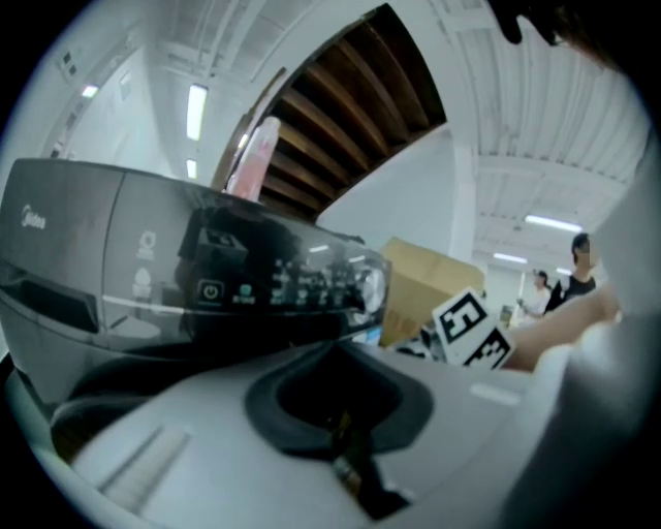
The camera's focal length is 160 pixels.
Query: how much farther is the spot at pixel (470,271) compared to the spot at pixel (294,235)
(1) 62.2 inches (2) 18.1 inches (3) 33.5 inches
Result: 2
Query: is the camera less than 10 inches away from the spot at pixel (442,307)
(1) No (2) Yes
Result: 2
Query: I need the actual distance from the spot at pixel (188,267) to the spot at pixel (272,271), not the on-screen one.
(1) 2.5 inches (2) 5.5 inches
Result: 1
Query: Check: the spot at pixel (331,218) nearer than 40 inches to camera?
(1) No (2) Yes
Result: 1
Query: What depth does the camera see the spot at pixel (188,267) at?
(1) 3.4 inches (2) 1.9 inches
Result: 1
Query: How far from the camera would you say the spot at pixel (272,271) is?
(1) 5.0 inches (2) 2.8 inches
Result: 1
